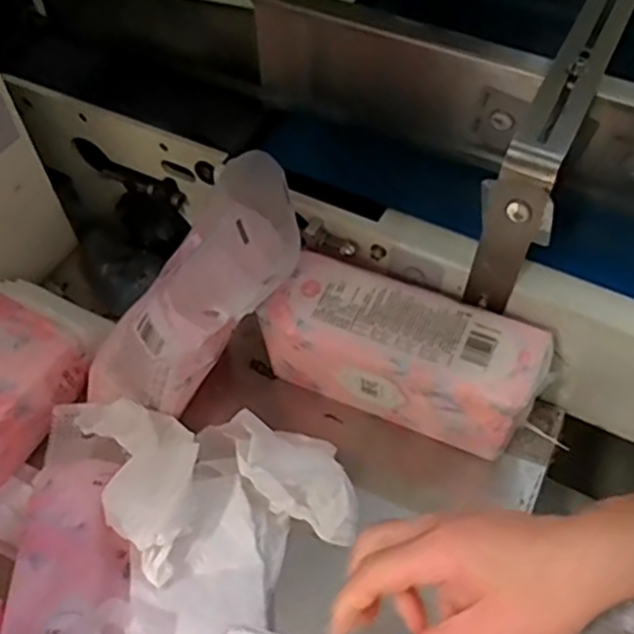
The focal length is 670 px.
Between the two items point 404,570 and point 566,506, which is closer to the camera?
point 404,570

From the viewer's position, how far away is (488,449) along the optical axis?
64.3cm

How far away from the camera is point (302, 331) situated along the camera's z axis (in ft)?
2.019

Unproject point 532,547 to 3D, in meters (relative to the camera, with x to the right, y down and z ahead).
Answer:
(0.100, 0.106, 0.306)

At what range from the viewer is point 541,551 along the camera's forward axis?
0.998 ft

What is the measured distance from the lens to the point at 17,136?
2.227 feet

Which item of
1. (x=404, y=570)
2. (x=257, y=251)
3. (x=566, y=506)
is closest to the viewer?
(x=404, y=570)

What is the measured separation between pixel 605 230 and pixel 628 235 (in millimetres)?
22

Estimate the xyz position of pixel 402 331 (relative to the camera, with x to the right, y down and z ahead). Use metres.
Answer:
(0.077, 0.013, 0.596)

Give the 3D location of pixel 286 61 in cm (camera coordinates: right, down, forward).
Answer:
(-3.1, -25.4, 66.3)

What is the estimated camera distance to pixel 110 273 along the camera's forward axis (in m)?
0.809

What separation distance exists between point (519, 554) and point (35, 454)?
52.6 cm

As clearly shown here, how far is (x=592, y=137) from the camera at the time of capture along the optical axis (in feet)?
1.902

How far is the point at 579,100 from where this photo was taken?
1.657ft

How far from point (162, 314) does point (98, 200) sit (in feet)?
1.391

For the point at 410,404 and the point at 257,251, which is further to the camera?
the point at 410,404

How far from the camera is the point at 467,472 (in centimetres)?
68.9

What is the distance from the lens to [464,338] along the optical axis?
0.590 metres

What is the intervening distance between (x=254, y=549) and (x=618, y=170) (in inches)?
18.76

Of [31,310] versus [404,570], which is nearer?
[404,570]

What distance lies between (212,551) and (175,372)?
0.572ft

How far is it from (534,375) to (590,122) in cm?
22.4

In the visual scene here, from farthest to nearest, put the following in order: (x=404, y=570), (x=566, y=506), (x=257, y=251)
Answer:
(x=566, y=506) > (x=257, y=251) > (x=404, y=570)
